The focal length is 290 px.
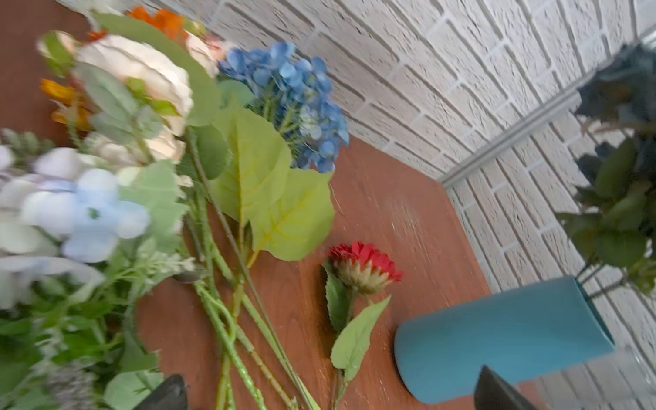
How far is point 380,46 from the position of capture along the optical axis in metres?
0.527

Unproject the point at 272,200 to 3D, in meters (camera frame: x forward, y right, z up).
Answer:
(0.306, -0.058, 0.004)

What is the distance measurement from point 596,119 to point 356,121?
0.429 meters

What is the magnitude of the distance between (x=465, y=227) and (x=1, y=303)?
2.973ft

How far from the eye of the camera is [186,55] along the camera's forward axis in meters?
0.242

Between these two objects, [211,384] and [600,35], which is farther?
[600,35]

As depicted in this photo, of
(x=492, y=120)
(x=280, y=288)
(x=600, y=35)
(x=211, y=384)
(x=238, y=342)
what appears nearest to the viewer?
(x=211, y=384)

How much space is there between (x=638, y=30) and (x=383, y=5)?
0.577 m

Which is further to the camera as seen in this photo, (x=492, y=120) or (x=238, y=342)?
(x=492, y=120)

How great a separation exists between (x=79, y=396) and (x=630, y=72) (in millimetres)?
429

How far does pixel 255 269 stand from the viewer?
31.2 centimetres

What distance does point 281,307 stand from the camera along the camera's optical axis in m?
0.308

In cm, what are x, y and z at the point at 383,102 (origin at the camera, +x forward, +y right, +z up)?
(62.8, 11.7, 20.2)

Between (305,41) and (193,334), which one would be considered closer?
(193,334)

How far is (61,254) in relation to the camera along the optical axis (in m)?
0.145

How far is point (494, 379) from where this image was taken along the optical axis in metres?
0.083

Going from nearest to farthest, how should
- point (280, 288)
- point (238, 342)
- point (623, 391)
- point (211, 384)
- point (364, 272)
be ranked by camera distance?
point (211, 384)
point (238, 342)
point (280, 288)
point (364, 272)
point (623, 391)

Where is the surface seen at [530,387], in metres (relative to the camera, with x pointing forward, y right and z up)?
(0.500, 0.362, -0.304)

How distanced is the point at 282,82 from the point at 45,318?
0.977 feet

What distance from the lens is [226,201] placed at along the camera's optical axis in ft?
0.996

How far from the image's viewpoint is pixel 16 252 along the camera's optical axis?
0.436 ft

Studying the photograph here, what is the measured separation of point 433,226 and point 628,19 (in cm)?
53.4

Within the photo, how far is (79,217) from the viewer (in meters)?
0.146
